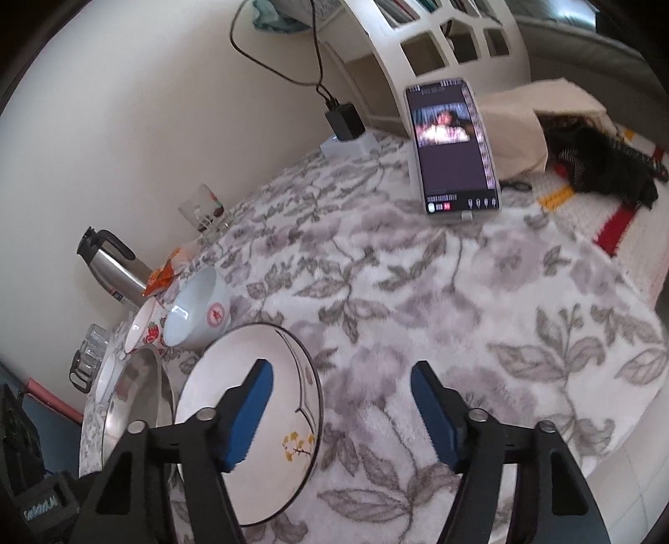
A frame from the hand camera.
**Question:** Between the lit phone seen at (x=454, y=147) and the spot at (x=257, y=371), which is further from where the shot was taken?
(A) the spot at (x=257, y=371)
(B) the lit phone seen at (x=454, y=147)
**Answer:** B

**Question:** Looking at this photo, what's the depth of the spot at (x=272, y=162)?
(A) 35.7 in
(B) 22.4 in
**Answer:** B

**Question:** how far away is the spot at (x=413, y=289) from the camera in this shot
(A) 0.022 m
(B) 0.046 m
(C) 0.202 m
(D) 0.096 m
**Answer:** C

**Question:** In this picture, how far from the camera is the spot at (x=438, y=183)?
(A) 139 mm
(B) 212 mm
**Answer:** B

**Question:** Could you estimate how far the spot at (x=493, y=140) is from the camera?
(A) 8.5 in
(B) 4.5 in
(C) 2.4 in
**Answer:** A

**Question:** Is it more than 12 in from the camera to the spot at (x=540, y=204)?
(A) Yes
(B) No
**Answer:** B

